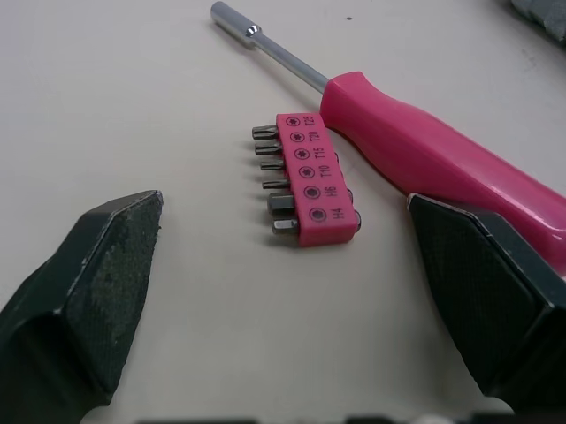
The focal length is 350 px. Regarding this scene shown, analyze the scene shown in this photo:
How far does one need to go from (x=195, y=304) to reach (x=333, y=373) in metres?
0.037

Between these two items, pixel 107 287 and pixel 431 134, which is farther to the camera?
pixel 431 134

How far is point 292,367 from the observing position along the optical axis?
79 millimetres

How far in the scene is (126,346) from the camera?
0.073 m

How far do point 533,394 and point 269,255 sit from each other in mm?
62

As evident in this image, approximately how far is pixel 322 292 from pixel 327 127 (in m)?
0.062

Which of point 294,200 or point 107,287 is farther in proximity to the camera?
point 294,200

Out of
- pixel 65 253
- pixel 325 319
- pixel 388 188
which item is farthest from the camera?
pixel 388 188

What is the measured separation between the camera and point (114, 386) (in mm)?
66

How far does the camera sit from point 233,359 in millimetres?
79

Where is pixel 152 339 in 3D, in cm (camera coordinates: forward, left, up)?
(8.1, 3.1, -3.0)

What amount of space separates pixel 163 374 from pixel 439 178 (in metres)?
0.086

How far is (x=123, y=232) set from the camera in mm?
72

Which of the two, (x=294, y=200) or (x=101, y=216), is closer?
(x=101, y=216)

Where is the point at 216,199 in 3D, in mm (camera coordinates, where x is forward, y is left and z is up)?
(103, 20, 4)

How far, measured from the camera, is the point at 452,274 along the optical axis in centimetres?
7.5

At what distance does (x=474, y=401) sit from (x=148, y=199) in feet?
0.295

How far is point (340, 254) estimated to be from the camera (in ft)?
0.313

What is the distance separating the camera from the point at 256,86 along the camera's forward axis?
132mm

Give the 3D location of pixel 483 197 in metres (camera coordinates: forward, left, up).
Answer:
(0.088, -0.052, 0.004)

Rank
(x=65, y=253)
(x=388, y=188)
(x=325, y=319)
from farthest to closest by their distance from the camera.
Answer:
(x=388, y=188)
(x=325, y=319)
(x=65, y=253)

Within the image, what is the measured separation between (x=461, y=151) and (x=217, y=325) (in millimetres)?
79

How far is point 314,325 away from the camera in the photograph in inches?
3.33
